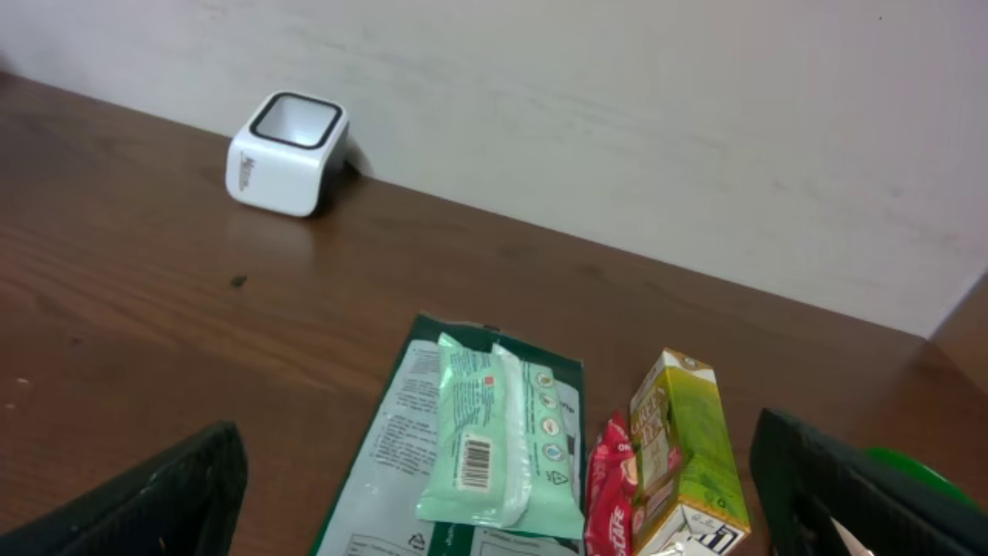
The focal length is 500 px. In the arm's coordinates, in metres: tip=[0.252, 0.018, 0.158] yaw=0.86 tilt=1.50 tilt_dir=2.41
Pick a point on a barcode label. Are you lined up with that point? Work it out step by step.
Barcode label: pixel (474, 454)
Spot straight below the gripper: below the picture
Offset right in the picture ≈ 0.023 m
Offset up in the picture ≈ 0.117 m
Picture right, in the arm's axes = (cos(yaw), sin(yaw)) = (cos(0.86), sin(0.86)) = (0.652, 0.758)
Picture up, in the arm's axes = (-sin(yaw), cos(yaw)) = (-0.758, 0.652)
Move = offset right · picture right + offset up · picture up = 0.023 · (0.652, 0.758) + 0.117 · (-0.758, 0.652) = (-0.074, 0.094) m
Target = tip + move = (0.252, 0.018) + (-0.074, 0.094) = (0.178, 0.112) m
Length of the move = √((-0.074)² + 0.094²) = 0.120 m
Lined up (within 0.02 m)? 0.120 ≥ 0.02, so no
